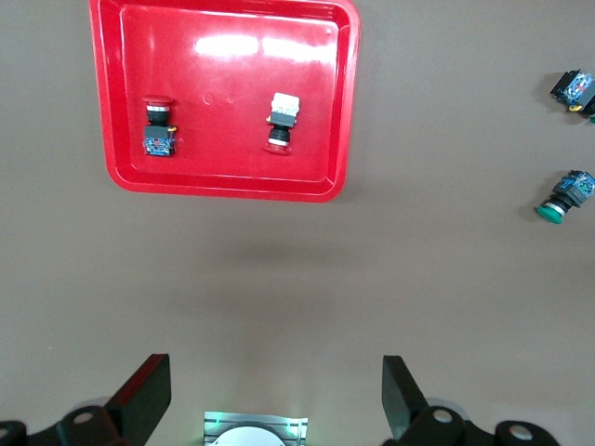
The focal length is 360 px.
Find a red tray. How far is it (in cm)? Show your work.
Position in the image: (219, 56)
Endpoints: (99, 100), (352, 100)
Size in pixels = 352 − 99 = 253 px
Actual size ≈ 33.2 cm
Depth = focal length × actual size ÷ size in pixels = 360 × 33.2 ÷ 253 = 47.2 cm
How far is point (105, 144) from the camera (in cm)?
48.9
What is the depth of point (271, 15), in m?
0.464
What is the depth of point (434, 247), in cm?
57.2
